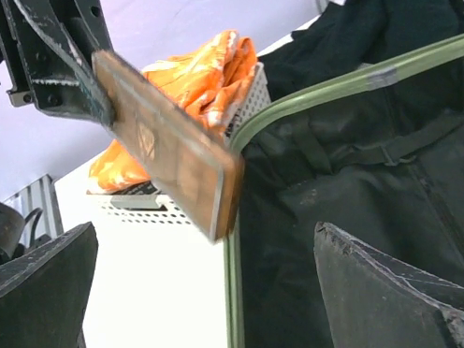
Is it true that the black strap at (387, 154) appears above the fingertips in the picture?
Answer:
yes
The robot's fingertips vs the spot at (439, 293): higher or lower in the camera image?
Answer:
higher
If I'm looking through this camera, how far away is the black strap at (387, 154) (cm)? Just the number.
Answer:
48.3
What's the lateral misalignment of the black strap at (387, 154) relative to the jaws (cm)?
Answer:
21.6 right
